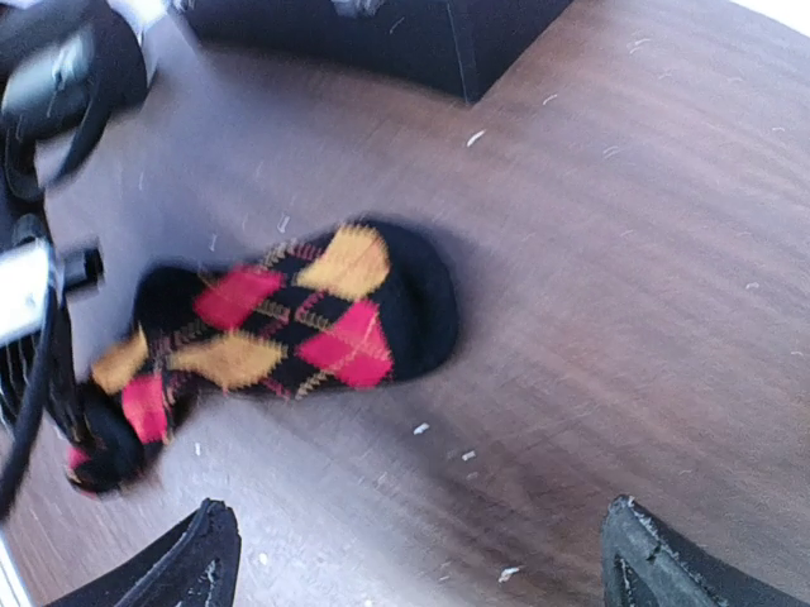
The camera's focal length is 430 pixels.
**which way from the jaws is the black box at pixel [453, 47] in the image, right or left?**
right

**Which direction in the image, down or up, should the argyle sock at pixel [344, 309] be moved toward the black box at pixel [453, 47]?**
up

**Which lateral direction decreases the gripper's distance from the argyle sock at pixel [344, 309]?**
left

